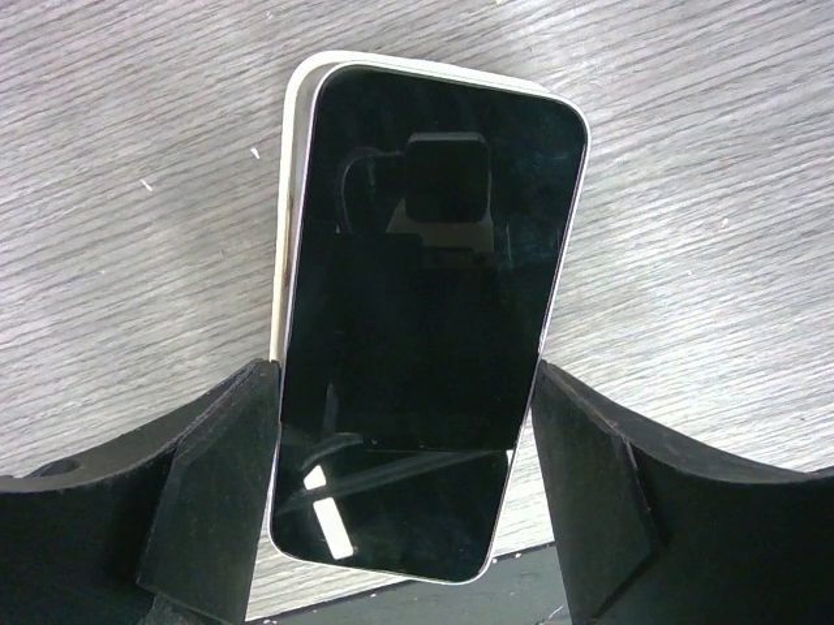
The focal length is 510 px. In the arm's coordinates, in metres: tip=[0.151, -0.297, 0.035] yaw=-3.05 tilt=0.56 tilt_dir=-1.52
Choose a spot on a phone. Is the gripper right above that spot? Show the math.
Phone: at (433, 175)
Where the gripper would land: (406, 377)
Error right in the image ≈ 0.007 m
Error up in the image ≈ 0.058 m
Image right, in the arm's axes = (cos(yaw), sin(yaw)) = (cos(-3.05), sin(-3.05)) = (-0.996, -0.091)
Image up, in the arm's axes = (-sin(yaw), cos(yaw)) = (0.091, -0.996)
Move = error right × image right + error up × image up = 0.007 × (-0.996, -0.091) + 0.058 × (0.091, -0.996) = (-0.002, -0.058) m
New position = tip + move = (0.151, -0.297) + (-0.002, -0.058) = (0.149, -0.355) m
Length of the move = √((-0.002)² + (-0.058)²) = 0.058 m
Lined up (within 0.02 m)? 0.058 ≥ 0.02, so no
